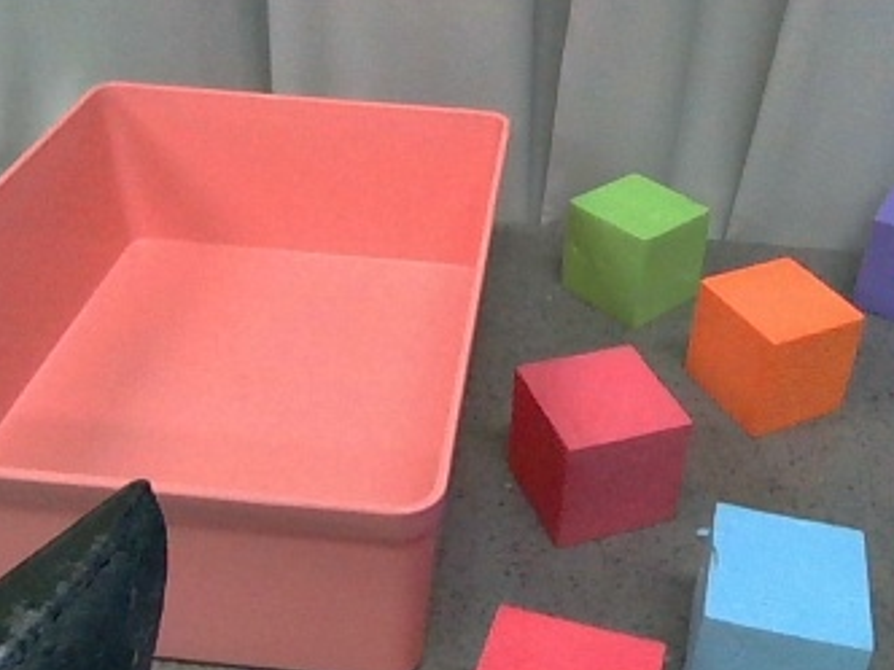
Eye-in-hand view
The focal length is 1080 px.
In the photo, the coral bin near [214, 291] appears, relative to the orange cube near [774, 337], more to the left.
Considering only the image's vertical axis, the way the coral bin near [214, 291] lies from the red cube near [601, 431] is up.
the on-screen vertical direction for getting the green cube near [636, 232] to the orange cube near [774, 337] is down
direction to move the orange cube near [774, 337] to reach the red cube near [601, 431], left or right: left
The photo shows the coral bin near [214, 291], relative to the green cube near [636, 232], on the left.
